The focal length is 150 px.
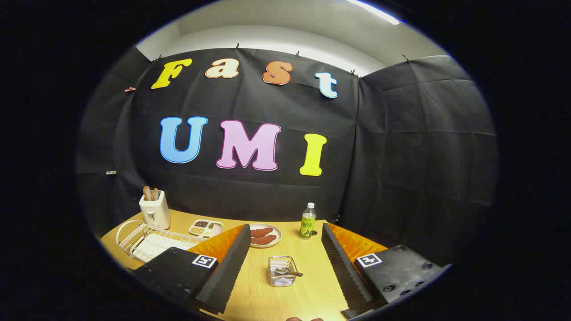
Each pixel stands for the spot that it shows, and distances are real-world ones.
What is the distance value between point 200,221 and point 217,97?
769 millimetres

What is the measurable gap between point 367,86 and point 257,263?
139.1cm

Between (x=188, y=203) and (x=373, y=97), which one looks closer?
(x=188, y=203)

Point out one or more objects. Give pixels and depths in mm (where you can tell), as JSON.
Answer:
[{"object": "round plate", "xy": [265, 235], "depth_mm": 578}, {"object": "divided snack tray", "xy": [206, 228], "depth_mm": 533}, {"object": "wooden table", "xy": [307, 294]}, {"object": "green-labelled bottle", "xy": [307, 221], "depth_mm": 562}, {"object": "white toaster", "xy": [155, 209]}]

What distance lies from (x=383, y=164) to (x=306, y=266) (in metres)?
0.769

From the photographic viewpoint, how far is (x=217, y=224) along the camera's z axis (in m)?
0.586

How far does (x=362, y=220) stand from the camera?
859 mm

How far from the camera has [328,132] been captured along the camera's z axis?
35.61 inches

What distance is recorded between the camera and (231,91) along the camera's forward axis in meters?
0.694

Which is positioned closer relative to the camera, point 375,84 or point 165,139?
point 165,139

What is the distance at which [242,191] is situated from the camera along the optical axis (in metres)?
0.765

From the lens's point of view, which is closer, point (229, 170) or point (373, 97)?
point (229, 170)

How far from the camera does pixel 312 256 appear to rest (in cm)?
46.3

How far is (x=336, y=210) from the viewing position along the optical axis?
3.324ft

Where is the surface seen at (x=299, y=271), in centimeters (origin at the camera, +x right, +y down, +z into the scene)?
(3.4, 40.9, 36.8)

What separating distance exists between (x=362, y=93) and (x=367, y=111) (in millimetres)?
199

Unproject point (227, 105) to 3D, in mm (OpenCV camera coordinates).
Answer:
(-347, -391, 697)

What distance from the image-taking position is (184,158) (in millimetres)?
651
